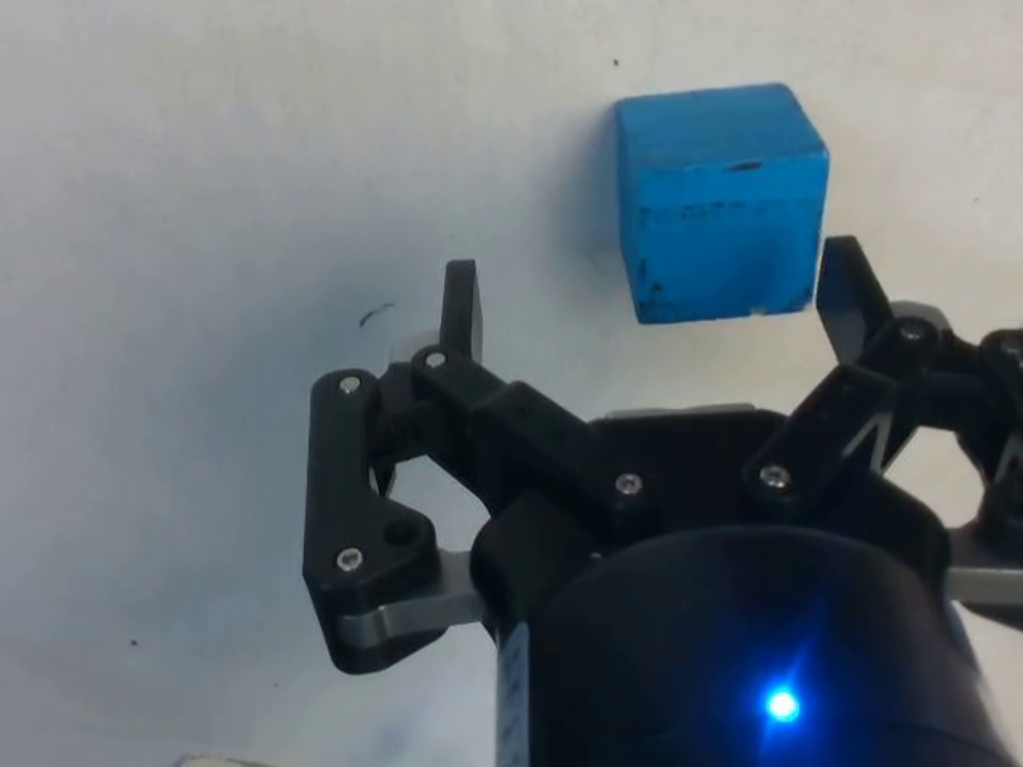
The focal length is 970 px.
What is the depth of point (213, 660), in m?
0.453
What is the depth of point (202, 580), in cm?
42.0
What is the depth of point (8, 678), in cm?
46.1
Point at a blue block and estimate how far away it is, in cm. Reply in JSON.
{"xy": [723, 168], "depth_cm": 25.1}
